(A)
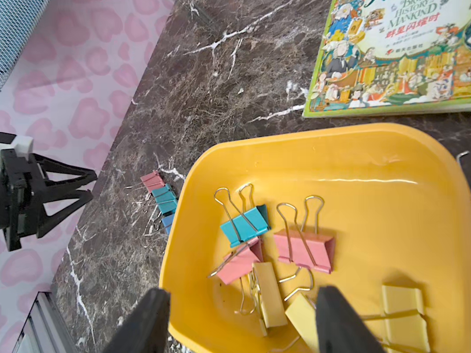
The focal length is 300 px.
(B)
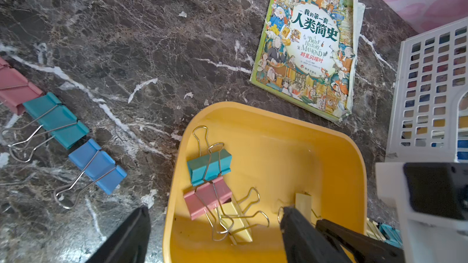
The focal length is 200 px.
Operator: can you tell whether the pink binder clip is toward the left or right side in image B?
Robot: Left.
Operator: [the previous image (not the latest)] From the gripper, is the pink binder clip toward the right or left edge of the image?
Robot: Right.
